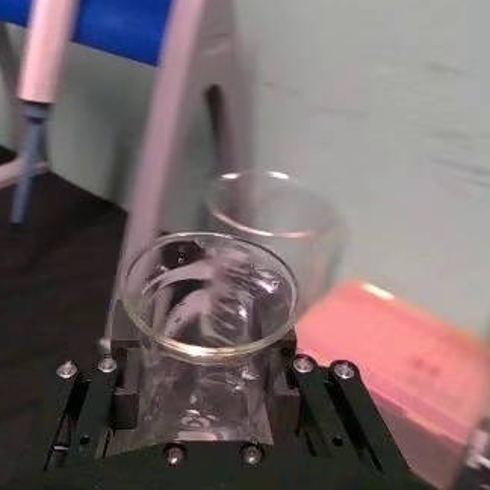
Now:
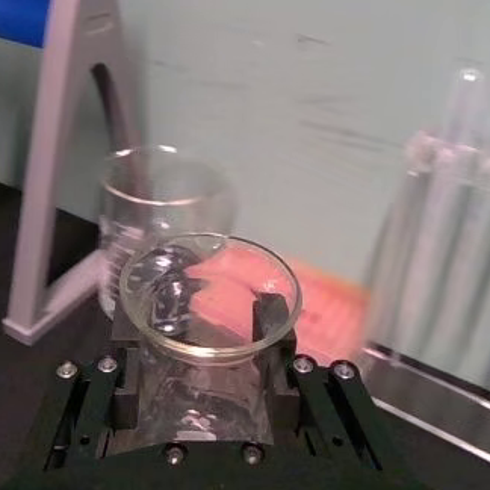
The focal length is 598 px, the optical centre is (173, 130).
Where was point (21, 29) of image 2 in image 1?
[136, 46]
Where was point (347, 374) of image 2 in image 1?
on the gripper
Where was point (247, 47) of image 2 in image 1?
[371, 73]
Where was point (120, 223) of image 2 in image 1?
hidden
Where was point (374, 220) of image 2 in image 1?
out of view
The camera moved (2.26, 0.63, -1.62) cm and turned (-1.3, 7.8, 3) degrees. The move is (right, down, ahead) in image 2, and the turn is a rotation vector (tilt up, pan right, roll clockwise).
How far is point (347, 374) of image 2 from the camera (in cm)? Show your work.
Match in image 1: it moves with the camera, so can't triangulate
Depth ≈ 13.9 cm
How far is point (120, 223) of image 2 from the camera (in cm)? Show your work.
Match in image 1: hidden, so can't triangulate
Depth ≈ 41.1 cm
